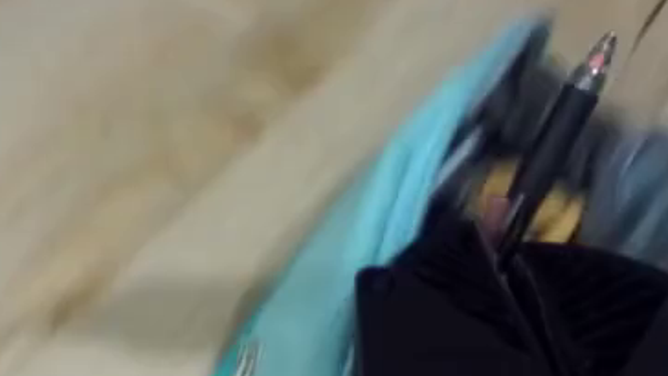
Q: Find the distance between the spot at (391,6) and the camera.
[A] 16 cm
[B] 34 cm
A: [B]
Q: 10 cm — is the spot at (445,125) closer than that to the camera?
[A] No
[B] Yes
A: [A]
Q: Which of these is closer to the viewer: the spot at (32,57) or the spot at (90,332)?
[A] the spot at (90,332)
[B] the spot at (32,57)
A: [A]
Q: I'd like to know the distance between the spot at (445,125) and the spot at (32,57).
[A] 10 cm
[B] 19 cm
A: [B]
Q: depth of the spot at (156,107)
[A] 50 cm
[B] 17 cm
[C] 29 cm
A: [C]
